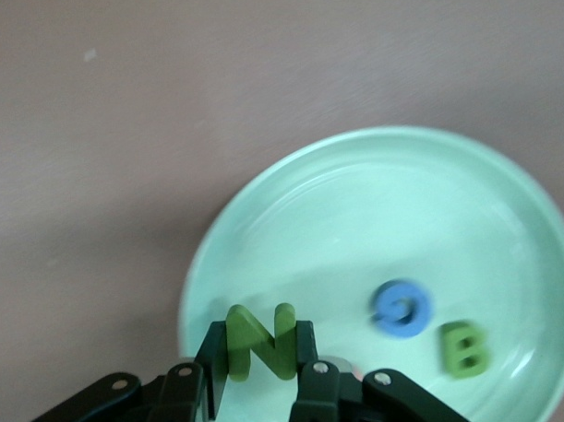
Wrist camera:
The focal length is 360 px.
Q: Is the spot at <306, 287> more than 30 cm from where the picture was taken?
A: No
Q: The spot at <484, 4> is how far from the camera? Give it in centimeters. Just the number.
A: 17.9
Q: How far from the camera would you say the spot at <254, 283> is? Give it in centimeters. Just the number.
A: 19.0
Q: distance from camera to the spot at <435, 83>? Give it in centimeters. Just the number.
A: 18.4
Q: Let me know the depth of the spot at <3, 118>. Give it in centimeters. Just the number.
A: 18.2
Q: What is the depth value of the spot at <163, 33>? Give it in centimeters. Just the number.
A: 17.8
Q: What is the Euclidean distance between the spot at <3, 118> and the spot at <163, 33>? Give it in centimeters. Just the number.
A: 9.3
Q: how far is the spot at <484, 4> from the spot at <306, 287> in real life
Give it in centimeters. Just the number.
A: 17.2
